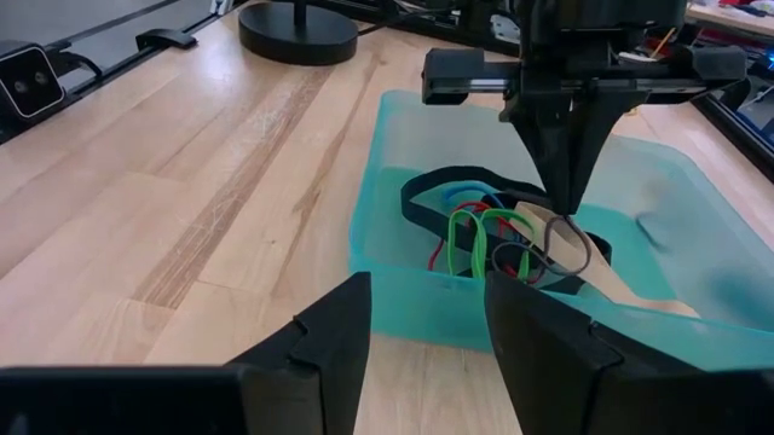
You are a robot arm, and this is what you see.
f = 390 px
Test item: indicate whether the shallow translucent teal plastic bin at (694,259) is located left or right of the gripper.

right

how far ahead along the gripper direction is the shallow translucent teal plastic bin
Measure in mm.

around 161 millimetres

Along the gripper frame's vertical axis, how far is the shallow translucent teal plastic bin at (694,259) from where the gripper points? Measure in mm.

71 millimetres down

